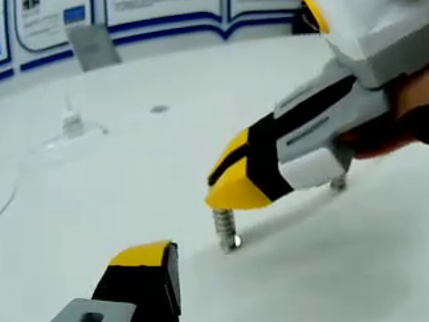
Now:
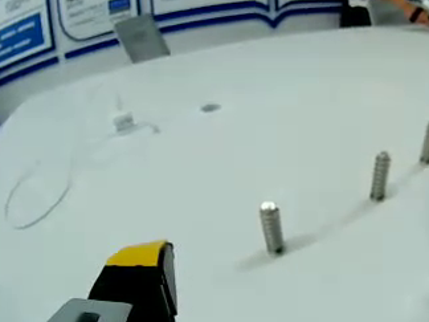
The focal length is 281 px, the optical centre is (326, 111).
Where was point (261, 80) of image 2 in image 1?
[212, 82]
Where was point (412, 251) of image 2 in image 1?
[381, 239]
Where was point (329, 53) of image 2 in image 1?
[280, 57]
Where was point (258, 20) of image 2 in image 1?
[210, 32]
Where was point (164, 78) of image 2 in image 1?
[115, 84]
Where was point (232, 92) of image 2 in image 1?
[182, 94]
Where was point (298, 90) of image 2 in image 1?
[250, 91]
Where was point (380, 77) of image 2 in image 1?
hidden
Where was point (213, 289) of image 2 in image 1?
hidden
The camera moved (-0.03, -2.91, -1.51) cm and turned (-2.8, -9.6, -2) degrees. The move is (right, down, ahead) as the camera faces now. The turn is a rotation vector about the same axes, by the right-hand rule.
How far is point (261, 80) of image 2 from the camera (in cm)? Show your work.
Same point in image 1: (212, 82)
Lens distortion: too large to triangulate
Estimated depth ≈ 64.2 cm
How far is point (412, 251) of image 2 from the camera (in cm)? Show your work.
Same point in image 1: (381, 239)
Lens distortion: too large to triangulate
Estimated depth ≈ 22.9 cm
